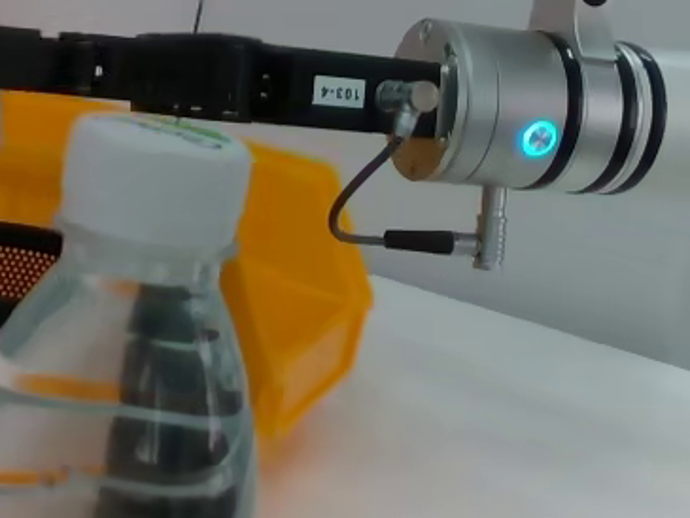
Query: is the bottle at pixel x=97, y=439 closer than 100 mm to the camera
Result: No
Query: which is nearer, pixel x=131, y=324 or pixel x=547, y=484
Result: pixel x=131, y=324
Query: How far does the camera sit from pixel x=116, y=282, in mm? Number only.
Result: 193
